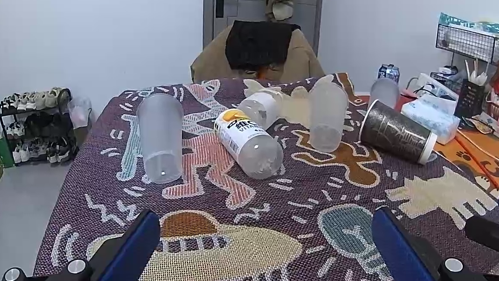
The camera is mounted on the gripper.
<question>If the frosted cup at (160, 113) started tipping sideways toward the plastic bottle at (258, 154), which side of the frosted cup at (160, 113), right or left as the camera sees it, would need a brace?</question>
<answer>Right</answer>
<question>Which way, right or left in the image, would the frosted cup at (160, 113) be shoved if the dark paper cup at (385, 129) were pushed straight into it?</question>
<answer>Left</answer>
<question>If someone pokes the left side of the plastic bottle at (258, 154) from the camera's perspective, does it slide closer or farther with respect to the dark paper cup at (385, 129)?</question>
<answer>Closer</answer>
